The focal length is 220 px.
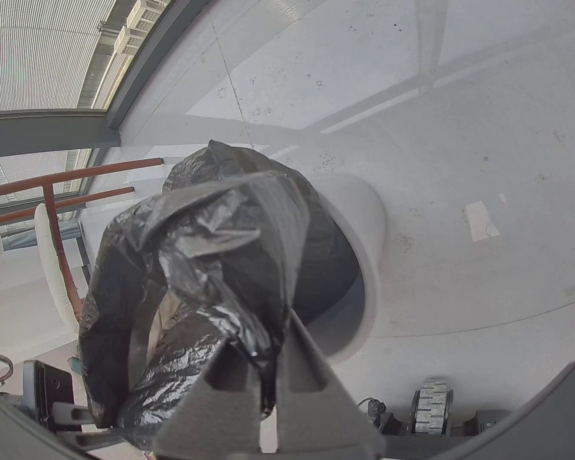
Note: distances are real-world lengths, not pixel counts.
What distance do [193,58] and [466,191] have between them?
0.72 metres

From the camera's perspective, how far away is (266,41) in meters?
0.37

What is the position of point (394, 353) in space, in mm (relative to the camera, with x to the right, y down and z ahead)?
(231, 273, 442)

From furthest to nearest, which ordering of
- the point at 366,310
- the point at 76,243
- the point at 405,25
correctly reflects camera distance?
the point at 76,243 → the point at 405,25 → the point at 366,310

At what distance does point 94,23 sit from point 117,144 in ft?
2.04

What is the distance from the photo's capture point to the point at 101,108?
0.74m

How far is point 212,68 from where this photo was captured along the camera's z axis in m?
0.46

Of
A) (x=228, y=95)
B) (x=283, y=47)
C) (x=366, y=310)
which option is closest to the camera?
(x=366, y=310)

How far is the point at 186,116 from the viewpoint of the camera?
0.56 metres

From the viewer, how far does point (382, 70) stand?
0.29 meters

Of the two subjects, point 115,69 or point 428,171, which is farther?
point 115,69

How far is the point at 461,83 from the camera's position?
241 millimetres

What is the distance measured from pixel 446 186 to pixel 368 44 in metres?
0.27

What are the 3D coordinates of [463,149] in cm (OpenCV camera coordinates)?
(27.3, -11.0, 27.6)

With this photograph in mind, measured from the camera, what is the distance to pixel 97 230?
1.51m

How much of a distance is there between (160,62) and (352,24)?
25.71 inches

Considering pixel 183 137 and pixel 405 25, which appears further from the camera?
pixel 183 137

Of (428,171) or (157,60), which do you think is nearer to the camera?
(428,171)

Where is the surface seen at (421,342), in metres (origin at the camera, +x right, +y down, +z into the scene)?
(0.271, 0.236, 0.403)

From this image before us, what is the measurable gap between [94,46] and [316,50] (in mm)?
749

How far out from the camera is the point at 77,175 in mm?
471

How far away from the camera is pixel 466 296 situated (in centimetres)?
33.5

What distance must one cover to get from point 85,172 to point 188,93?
1.266ft
